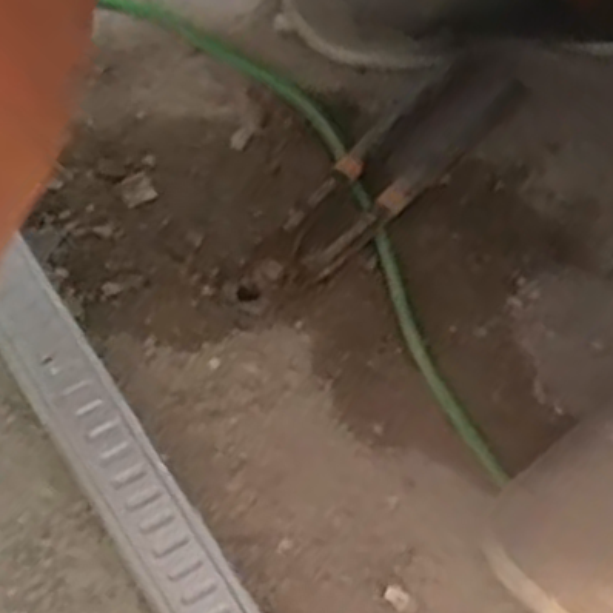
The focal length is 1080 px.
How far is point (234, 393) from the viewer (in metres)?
0.537

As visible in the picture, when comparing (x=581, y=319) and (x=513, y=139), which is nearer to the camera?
(x=581, y=319)

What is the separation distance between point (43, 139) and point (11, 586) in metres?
0.226

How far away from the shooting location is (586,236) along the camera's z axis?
0.602 metres

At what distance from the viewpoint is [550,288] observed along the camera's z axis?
0.583 meters

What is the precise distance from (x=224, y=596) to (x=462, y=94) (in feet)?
1.079

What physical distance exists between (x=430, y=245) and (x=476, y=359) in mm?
72

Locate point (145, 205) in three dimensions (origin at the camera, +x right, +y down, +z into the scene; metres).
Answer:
(-0.089, -0.056, 0.599)

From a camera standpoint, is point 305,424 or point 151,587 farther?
point 305,424

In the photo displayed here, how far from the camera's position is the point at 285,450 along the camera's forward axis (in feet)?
1.716

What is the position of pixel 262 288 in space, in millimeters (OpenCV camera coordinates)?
(-22, -9, 551)

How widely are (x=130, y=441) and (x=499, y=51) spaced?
32.5cm

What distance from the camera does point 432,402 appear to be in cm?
54.4

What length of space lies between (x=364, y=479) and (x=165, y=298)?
0.144 meters

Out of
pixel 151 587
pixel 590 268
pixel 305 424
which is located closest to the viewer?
pixel 151 587

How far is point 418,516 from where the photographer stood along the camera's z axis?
0.508 metres

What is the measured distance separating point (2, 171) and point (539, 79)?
40.2cm

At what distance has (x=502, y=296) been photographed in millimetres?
581

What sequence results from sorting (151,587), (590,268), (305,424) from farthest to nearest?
(590,268), (305,424), (151,587)

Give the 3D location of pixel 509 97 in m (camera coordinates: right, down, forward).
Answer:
(0.118, -0.121, 0.638)

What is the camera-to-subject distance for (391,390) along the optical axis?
21.48 inches

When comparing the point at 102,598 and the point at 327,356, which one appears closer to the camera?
the point at 102,598

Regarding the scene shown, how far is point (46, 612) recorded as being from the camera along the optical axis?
472mm
